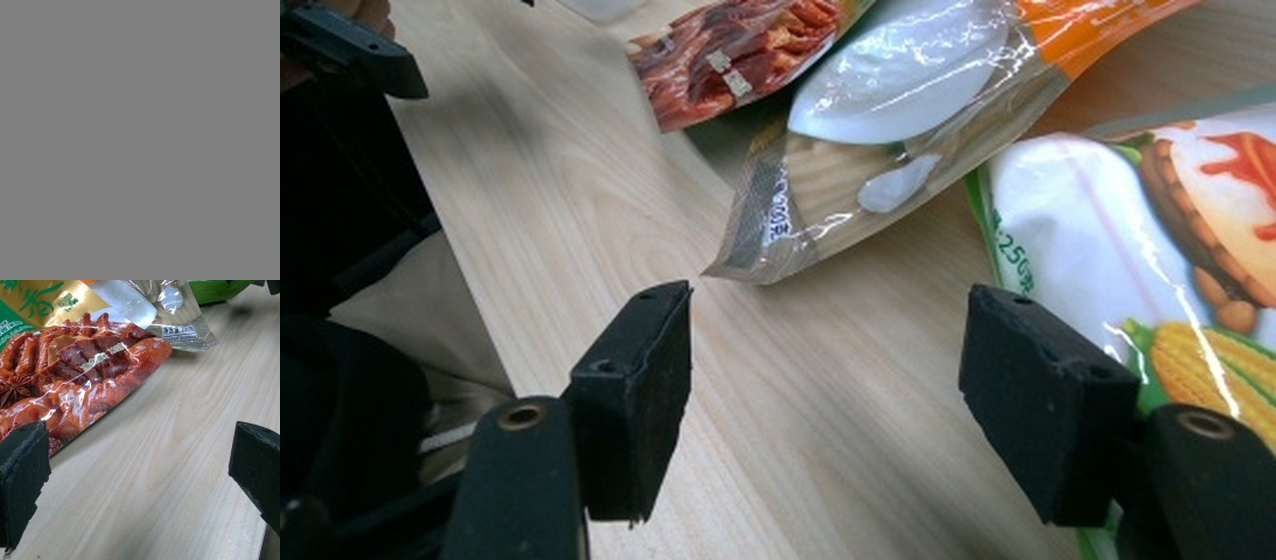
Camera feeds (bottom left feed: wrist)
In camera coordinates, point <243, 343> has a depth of 27 cm.
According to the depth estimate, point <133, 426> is 18 cm from the camera.
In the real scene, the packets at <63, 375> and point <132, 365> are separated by 5 cm, point to point.
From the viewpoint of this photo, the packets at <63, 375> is 17 cm away.
